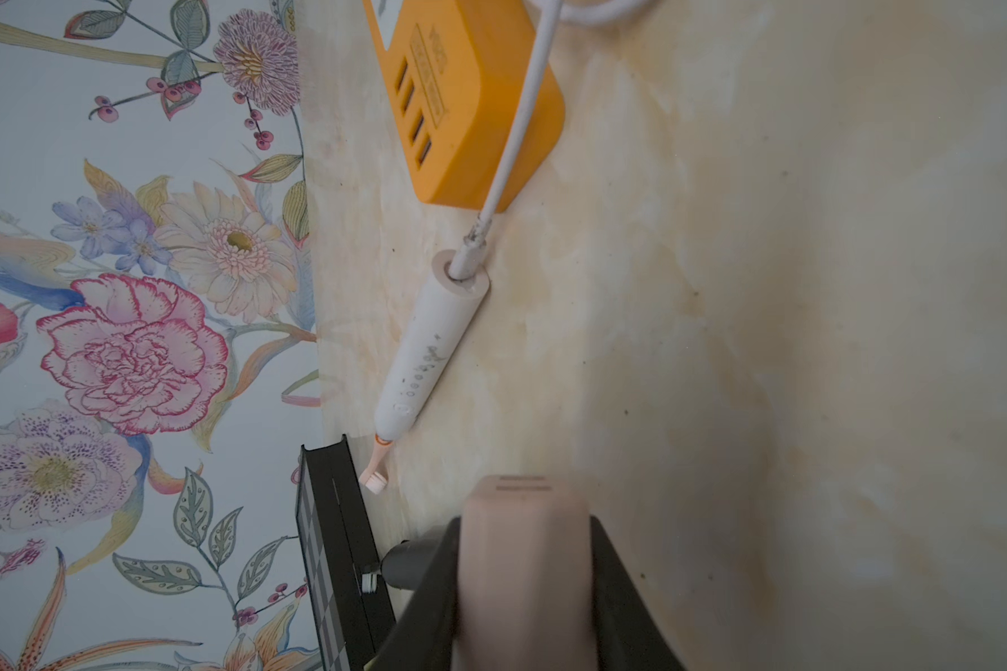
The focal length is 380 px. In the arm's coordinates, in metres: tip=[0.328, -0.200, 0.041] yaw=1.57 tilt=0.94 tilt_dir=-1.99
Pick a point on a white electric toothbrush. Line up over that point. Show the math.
White electric toothbrush: pixel (455, 287)
Spot straight below the gripper: (606, 495)
Error right in the picture ≈ -0.059 m
Error up in the picture ≈ 0.057 m
Picture right, in the arm's axes = (cos(yaw), sin(yaw)) = (cos(1.57), sin(1.57)) = (0.001, 1.000)
Picture up, in the arm's axes = (-sin(yaw), cos(yaw)) = (-1.000, 0.001)
Move = error right × picture right + error up × picture up = -0.059 × (0.001, 1.000) + 0.057 × (-1.000, 0.001) = (-0.057, -0.059) m
New position = tip + move = (0.328, -0.200) + (-0.057, -0.059) = (0.271, -0.259) m
Distance to move = √((-0.057)² + (-0.059)²) = 0.082 m
Already lined up (within 0.02 m)? 0.082 ≥ 0.02, so no
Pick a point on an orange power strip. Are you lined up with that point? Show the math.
Orange power strip: pixel (451, 43)
Spot straight below the gripper: (606, 495)
Error right in the picture ≈ -0.032 m
Error up in the picture ≈ 0.121 m
Picture right, in the arm's axes = (cos(yaw), sin(yaw)) = (cos(1.57), sin(1.57)) = (0.001, 1.000)
Picture up, in the arm's axes = (-sin(yaw), cos(yaw)) = (-1.000, 0.001)
Move = error right × picture right + error up × picture up = -0.032 × (0.001, 1.000) + 0.121 × (-1.000, 0.001) = (-0.121, -0.032) m
New position = tip + move = (0.328, -0.200) + (-0.121, -0.032) = (0.207, -0.232) m
Distance to move = √((-0.121)² + (-0.032)²) = 0.125 m
Lined up (within 0.02 m)? 0.125 ≥ 0.02, so no
